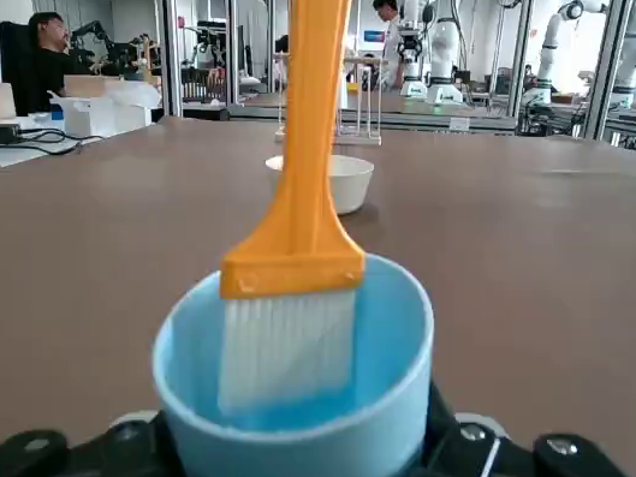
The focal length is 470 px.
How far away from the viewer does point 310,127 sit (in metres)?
0.108

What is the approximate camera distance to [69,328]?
26.9 cm

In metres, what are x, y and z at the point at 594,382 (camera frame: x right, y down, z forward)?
(0.141, 0.074, 0.231)

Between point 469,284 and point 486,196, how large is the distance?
11.48 inches

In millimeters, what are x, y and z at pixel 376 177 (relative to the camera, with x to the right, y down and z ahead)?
(88, -91, 689)

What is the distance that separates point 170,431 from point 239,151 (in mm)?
776

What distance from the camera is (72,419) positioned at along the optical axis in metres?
0.202

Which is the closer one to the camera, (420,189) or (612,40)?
(420,189)

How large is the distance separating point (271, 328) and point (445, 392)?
141mm

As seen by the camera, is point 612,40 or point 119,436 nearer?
point 119,436

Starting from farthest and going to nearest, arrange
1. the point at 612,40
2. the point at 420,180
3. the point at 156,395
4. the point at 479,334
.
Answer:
the point at 612,40, the point at 420,180, the point at 479,334, the point at 156,395

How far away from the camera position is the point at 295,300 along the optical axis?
0.114 metres

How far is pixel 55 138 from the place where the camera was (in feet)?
3.053

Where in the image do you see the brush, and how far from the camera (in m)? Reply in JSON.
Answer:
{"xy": [302, 173], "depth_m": 0.109}

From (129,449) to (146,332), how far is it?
0.177 meters

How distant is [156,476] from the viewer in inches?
3.29

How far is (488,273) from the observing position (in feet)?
1.187

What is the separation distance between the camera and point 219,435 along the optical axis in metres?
0.087
